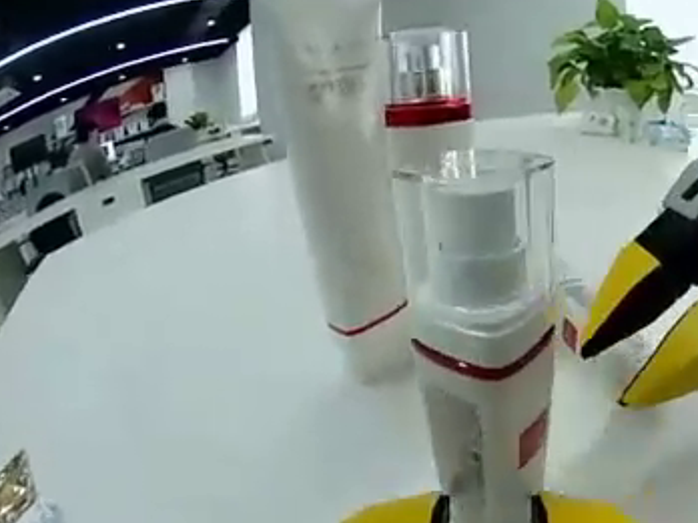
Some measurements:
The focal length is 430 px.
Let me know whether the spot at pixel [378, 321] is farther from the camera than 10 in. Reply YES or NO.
NO.
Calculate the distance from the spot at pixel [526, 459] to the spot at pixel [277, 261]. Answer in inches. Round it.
Straight line: 13 in.
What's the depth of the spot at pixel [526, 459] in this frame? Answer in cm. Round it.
It's roughly 9 cm from the lens.
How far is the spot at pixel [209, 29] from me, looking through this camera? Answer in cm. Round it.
Its depth is about 494 cm.
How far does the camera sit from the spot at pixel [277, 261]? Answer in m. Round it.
Estimated at 0.40 m.
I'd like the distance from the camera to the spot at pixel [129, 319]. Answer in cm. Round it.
36 cm.
